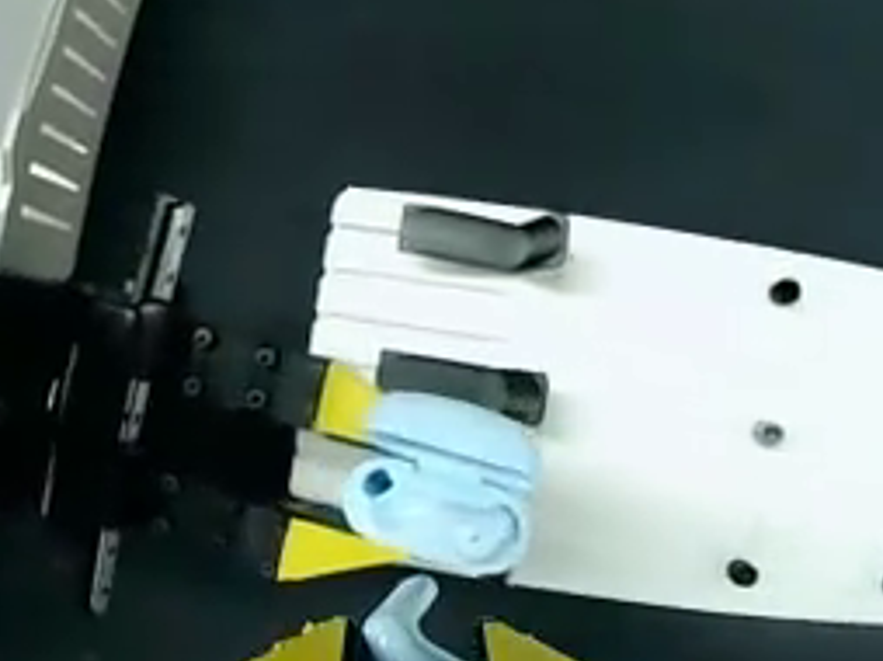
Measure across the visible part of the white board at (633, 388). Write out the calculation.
Physical size ≈ 15.9 cm
Edge pixels: (601, 598), (658, 230)
Size in pixels = √((658 - 601)² + (598 - 230)²) = 372 px
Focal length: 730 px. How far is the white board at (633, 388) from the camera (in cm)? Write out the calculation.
Distance from the camera = focal length × physical size / size in pixels = 730 × 15.9 / 372 = 31.2 cm
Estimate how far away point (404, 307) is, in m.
0.315
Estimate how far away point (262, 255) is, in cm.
33.7
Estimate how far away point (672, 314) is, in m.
0.296
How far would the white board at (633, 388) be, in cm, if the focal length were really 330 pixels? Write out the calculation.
Distance from the camera = focal length × physical size / size in pixels = 330 × 15.9 / 372 = 14.1 cm
